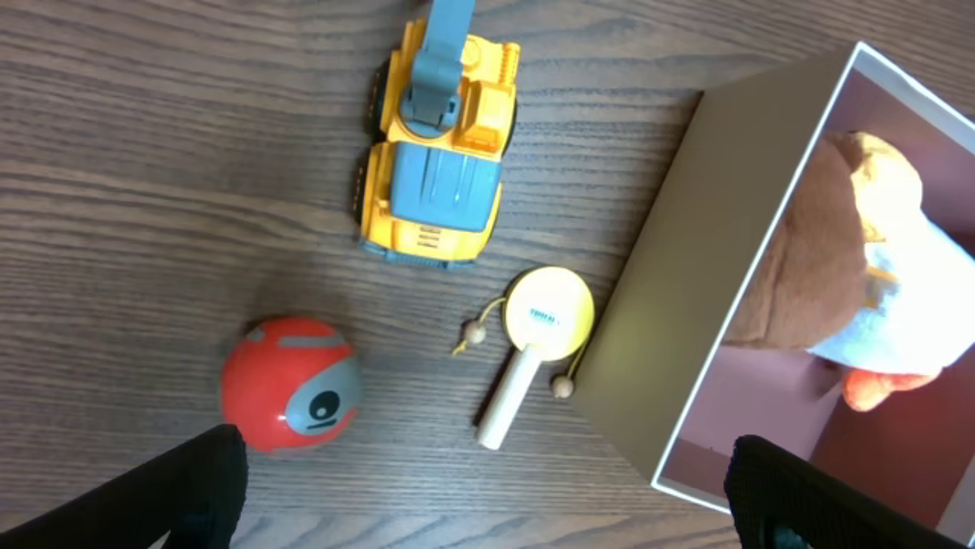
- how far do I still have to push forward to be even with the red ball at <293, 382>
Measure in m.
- approx. 0.083 m
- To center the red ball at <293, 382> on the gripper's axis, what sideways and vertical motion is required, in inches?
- left by 3.0 in, down by 1.9 in
